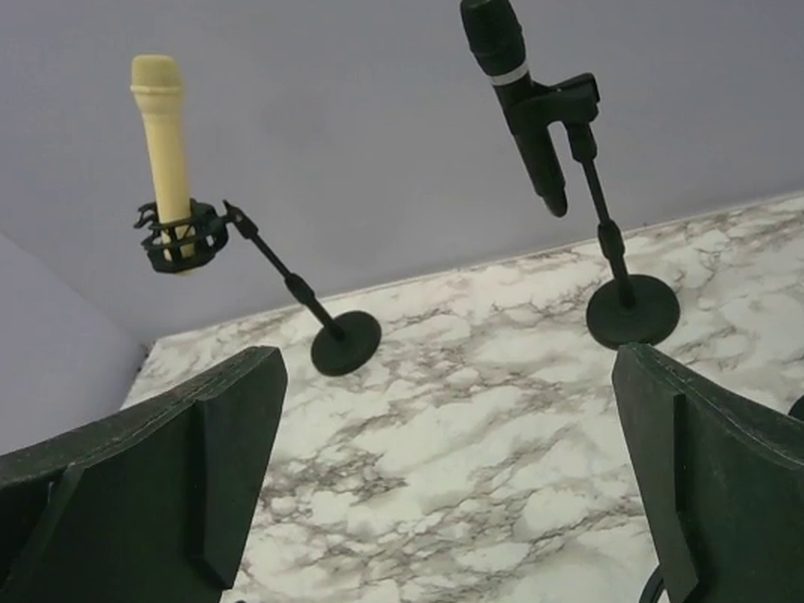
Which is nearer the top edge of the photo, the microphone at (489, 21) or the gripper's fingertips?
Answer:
the microphone at (489, 21)
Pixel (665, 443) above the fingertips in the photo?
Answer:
no
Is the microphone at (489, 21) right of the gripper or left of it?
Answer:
right
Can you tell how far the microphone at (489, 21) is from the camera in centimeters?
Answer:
45.5
